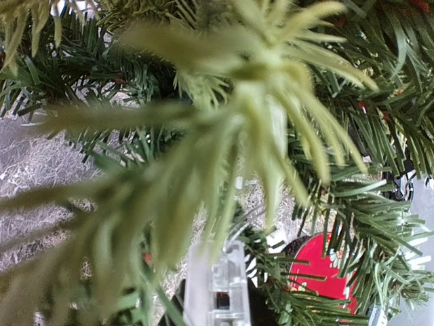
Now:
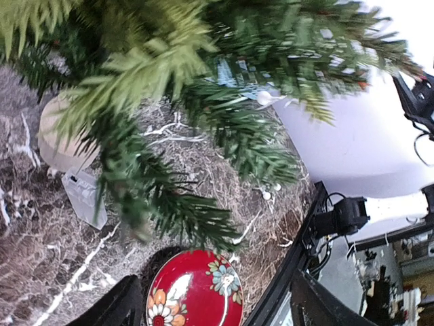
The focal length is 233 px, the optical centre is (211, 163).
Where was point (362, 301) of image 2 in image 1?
out of view
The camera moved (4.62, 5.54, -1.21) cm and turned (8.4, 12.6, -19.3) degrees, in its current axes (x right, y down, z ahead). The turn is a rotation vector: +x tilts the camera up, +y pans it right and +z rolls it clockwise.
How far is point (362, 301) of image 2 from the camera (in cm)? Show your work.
In image 1: out of view, so can't triangulate
Depth by eye ~ 70.5 cm
